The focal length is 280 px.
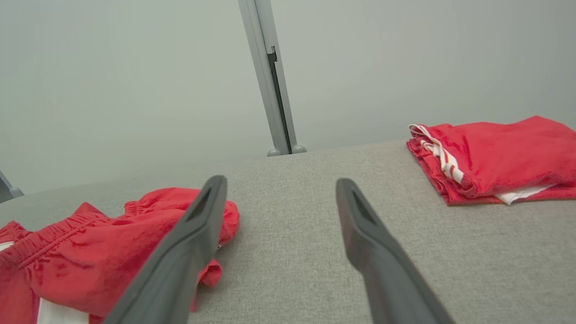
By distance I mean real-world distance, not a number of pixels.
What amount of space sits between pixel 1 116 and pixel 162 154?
0.519 meters

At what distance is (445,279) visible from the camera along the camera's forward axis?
0.209 meters

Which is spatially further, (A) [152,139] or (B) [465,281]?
(A) [152,139]

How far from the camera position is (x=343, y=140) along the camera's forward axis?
73.4 cm

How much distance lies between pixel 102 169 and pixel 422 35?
95.8cm

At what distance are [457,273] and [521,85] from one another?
0.616 metres

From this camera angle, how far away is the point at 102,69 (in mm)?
706

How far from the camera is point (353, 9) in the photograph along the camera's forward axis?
586mm

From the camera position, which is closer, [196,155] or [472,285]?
[472,285]

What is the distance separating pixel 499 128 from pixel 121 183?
59.7 cm

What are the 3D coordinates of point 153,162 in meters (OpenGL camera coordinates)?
(-0.403, -0.001, -0.829)

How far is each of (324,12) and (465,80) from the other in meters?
0.348

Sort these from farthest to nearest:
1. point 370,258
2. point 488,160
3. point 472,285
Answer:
point 488,160 → point 472,285 → point 370,258

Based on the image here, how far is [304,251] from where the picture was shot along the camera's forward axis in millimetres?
257

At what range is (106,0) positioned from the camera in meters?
0.626

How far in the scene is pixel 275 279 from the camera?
0.236 meters

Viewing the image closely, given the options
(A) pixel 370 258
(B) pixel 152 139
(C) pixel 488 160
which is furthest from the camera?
(B) pixel 152 139

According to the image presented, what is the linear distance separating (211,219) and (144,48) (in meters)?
0.729

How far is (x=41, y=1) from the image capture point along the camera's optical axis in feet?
2.095

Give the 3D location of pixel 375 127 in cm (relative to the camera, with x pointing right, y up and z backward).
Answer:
(21.9, 8.6, -70.6)

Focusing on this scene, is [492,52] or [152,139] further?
[152,139]

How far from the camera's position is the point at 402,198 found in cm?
29.9

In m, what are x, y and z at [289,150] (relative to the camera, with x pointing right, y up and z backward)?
(0.003, 0.034, -0.781)
